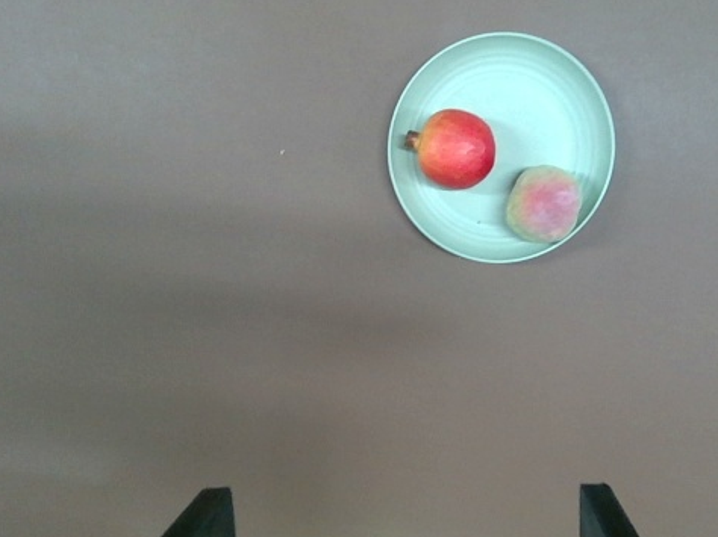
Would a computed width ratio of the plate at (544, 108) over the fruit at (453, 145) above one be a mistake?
No
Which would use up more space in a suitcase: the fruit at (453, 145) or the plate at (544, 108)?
The plate
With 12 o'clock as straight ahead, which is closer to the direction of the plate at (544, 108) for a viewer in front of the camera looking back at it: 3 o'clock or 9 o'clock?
9 o'clock
